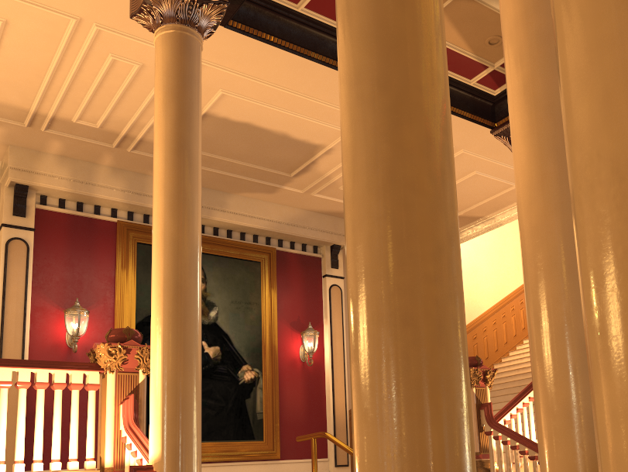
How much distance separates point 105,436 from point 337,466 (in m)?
5.81

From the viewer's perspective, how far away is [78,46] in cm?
747

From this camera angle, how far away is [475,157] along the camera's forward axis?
983 centimetres

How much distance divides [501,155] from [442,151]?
26.7 feet

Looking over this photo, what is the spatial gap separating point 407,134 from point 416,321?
552mm

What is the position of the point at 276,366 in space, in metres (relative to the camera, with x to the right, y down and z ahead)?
(-0.58, 2.07, 10.68)

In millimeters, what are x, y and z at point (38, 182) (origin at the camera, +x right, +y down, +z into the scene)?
(-3524, -635, 9370)

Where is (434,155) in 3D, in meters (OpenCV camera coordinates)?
(0.35, -0.23, 2.00)

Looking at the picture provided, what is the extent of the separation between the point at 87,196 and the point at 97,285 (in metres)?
1.21

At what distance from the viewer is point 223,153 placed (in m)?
9.63

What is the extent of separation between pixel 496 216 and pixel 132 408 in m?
8.10

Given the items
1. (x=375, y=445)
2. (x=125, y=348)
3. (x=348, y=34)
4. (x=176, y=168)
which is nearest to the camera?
(x=375, y=445)

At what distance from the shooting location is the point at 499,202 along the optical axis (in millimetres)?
11386

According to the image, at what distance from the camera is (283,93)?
8.27 m

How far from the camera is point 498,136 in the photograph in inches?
321

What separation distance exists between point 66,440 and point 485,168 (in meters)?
6.91

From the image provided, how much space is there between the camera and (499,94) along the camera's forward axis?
806 centimetres

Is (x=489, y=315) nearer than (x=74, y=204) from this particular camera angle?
No

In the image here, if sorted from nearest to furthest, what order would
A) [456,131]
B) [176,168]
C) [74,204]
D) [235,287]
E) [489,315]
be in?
[176,168] → [456,131] → [74,204] → [235,287] → [489,315]

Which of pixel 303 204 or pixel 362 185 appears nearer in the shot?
pixel 362 185

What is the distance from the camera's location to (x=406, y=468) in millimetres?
1675

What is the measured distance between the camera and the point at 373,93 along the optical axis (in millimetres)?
2069

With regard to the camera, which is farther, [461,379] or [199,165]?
[199,165]
